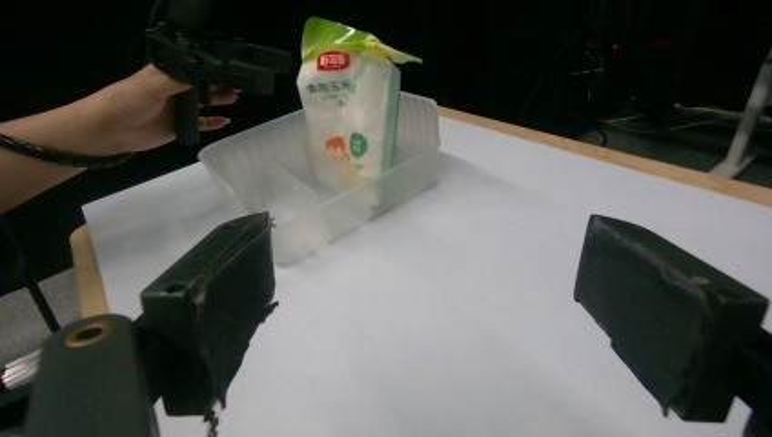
### Distance of the bag at (352, 117) from the lens? Reply in plain English.
The range from the camera to the bag at (352, 117) is 39.9 cm.

### How long is the bag at (352, 117) at its longest point? Reply in plain English.
The span of the bag at (352, 117) along its longest direction is 17.2 cm.

